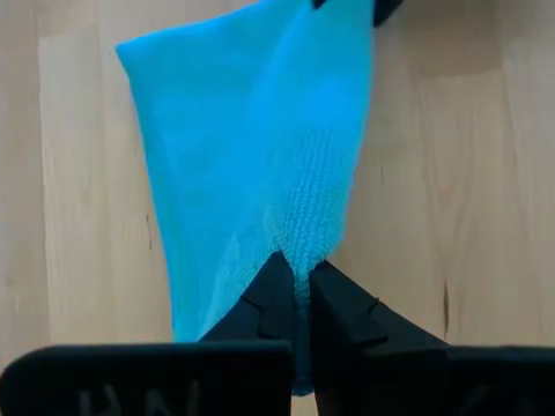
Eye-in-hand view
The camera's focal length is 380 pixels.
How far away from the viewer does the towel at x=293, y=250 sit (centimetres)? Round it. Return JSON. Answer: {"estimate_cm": 10}
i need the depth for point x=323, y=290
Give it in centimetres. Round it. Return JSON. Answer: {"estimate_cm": 8}
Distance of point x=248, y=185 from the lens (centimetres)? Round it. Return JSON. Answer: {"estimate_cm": 20}
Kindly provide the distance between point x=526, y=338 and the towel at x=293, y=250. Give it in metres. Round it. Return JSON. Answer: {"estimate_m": 0.16}
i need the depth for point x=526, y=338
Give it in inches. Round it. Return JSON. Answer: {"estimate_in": 7}
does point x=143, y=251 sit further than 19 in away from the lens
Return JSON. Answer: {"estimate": false}
